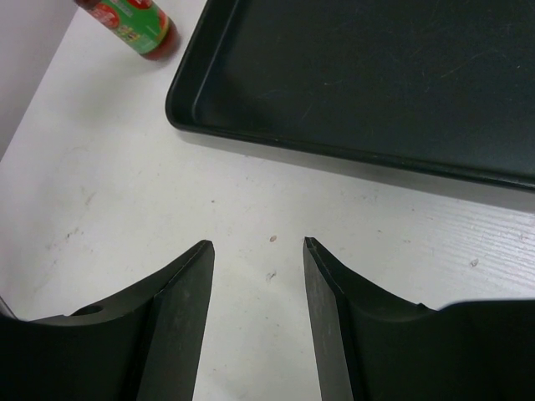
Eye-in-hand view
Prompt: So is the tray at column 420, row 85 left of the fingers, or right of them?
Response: Right, judging by the image.

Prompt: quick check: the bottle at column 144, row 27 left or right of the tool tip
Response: Left for the bottle at column 144, row 27.

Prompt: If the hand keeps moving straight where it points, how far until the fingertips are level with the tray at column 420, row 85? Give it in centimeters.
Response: Around 12.5 centimeters to go.

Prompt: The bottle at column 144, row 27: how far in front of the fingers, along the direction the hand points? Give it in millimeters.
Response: 267 millimeters along the approach axis.

